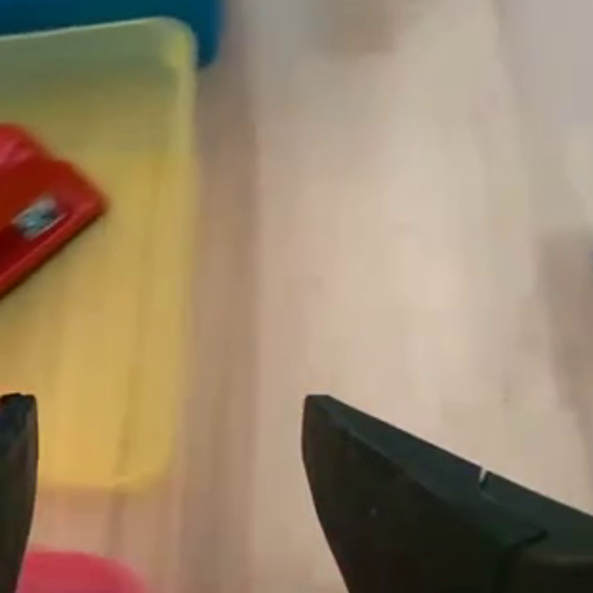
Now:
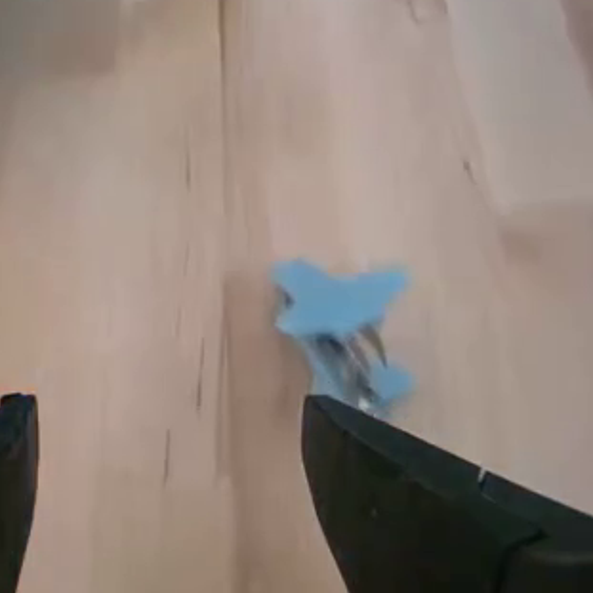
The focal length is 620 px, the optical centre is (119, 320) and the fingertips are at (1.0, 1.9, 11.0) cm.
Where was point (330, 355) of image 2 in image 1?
out of view
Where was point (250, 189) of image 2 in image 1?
[553, 158]
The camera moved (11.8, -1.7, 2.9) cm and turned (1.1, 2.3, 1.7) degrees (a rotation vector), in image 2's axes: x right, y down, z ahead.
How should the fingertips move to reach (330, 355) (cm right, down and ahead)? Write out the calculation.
In image 1: out of view, so can't triangulate
Estimated depth: about 19.3 cm
Right of the camera = (x - centre x) * depth / focal length = (330 - 119) * 19.3 / 620 = 6.6 cm
Down from the camera = (y - centre y) * depth / focal length = (355 - 320) * 19.3 / 620 = 1.1 cm
From the fingertips = (right, down, depth) - fingertips = (6.6, 1.1, 19.3) - (1.0, 1.9, 11.0) = (5.6, -0.8, 8.3) cm
Between the fingers? no
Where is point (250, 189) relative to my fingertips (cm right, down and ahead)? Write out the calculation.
In image 1: (553, 158)
Lens distortion: small
With the camera's turn undone = (553, 158) rotated by (-1.1, -2.3, -1.7) degrees = (510, 163)
Parallax in x = 510 - 250 = 260 px
Pixels from centre = 510 - 119 = 391 px
Depth = (focal length * move right - pixels from centre * move ahead) / parallax = (620 * 11.8 - 391 * 2.9) / 260 = (7316 - 1133.9) / 260 = 6182.1 / 260 = 23.8 cm
Right of the camera = (x - centre x) * depth / focal length = (250 - 119) * 23.8 / 620 = 5.0 cm
Down from the camera = (y - centre y) * depth / focal length = (189 - 320) * 23.8 / 620 = -5.0 cm
From the fingertips = (right, down, depth) - fingertips = (5.0, -5.0, 23.8) - (1.0, 1.9, 11.0) = (4.0, -6.9, 12.8) cm
Between the fingers? no
